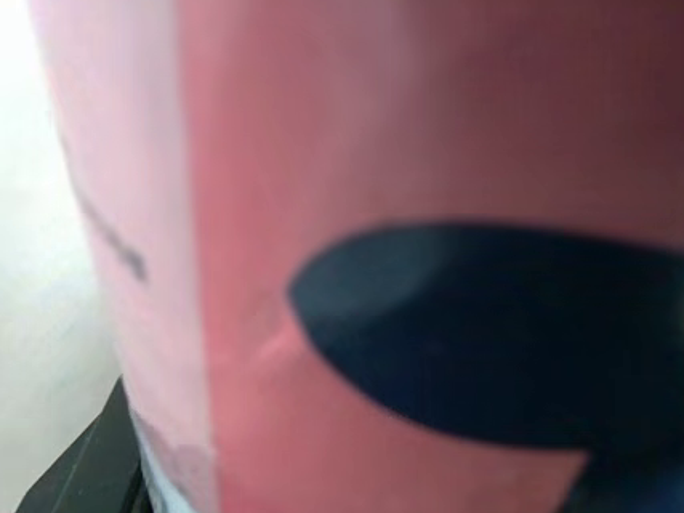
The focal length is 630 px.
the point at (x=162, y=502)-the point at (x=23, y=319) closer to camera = The point at (x=162, y=502)
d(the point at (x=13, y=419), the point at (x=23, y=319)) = 1.9 centimetres
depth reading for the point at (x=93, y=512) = 6.1 centimetres
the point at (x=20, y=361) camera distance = 12.1 centimetres
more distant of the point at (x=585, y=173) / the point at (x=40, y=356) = The point at (x=40, y=356)
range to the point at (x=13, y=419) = 11.8 centimetres
